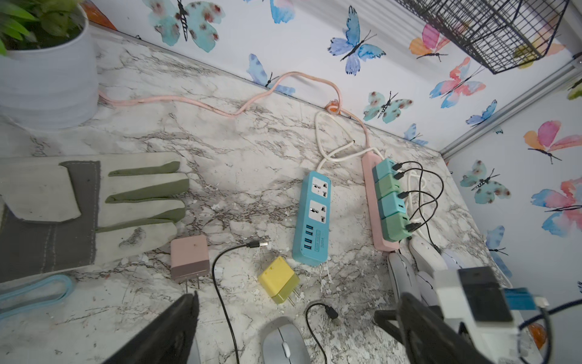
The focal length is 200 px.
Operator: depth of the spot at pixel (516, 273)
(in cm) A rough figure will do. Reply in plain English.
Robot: Estimated at 59 centimeters.
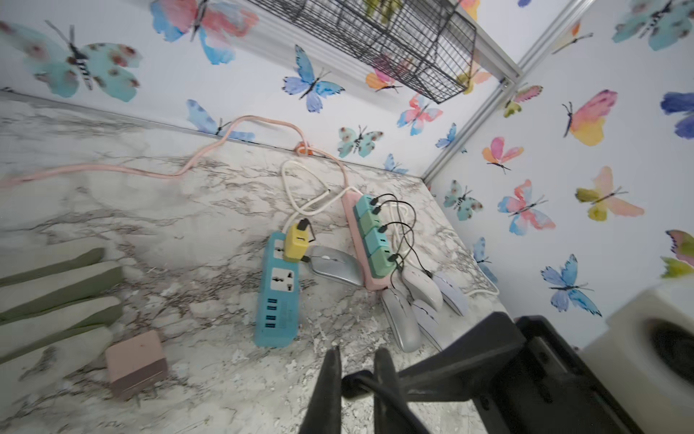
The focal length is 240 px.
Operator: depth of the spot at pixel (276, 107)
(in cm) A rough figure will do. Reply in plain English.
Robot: Estimated at 54 centimeters.
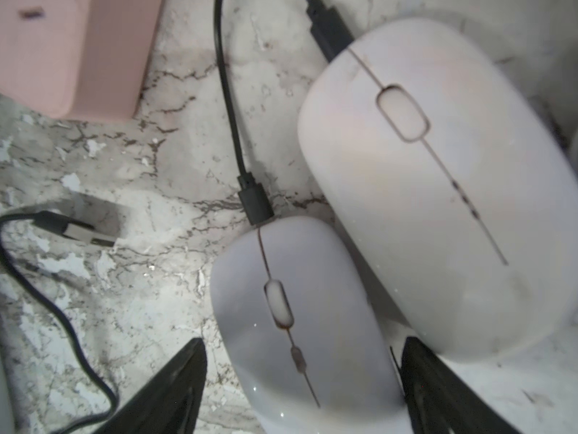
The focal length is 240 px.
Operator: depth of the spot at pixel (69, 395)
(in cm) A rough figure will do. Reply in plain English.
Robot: Estimated at 14 centimeters.
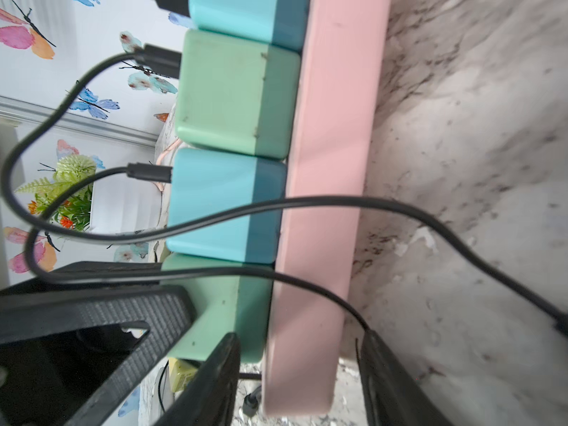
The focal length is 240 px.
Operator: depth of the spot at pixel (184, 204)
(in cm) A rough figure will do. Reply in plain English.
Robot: Estimated at 8 centimeters.
